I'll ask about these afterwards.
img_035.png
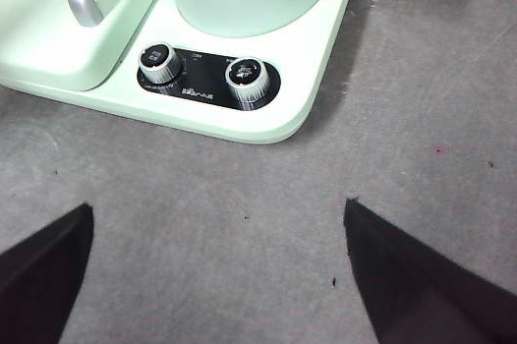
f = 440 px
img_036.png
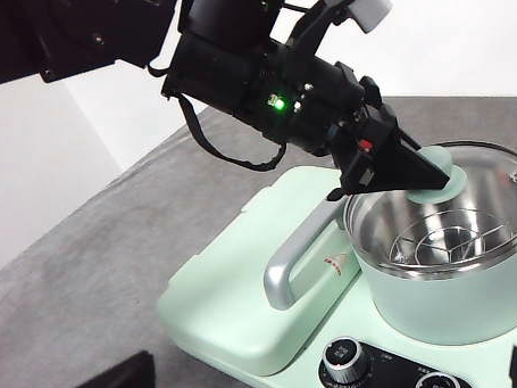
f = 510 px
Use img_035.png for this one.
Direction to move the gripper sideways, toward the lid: left.
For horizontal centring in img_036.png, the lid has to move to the left.
